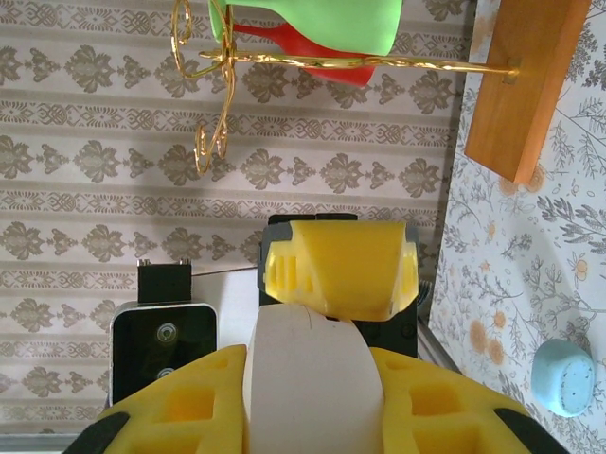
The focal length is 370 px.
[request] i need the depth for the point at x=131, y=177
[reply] ~24.2 inches
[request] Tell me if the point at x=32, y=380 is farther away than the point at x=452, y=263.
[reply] yes
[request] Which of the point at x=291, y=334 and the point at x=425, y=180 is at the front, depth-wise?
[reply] the point at x=291, y=334
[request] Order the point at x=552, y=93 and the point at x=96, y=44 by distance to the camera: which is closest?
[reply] the point at x=552, y=93
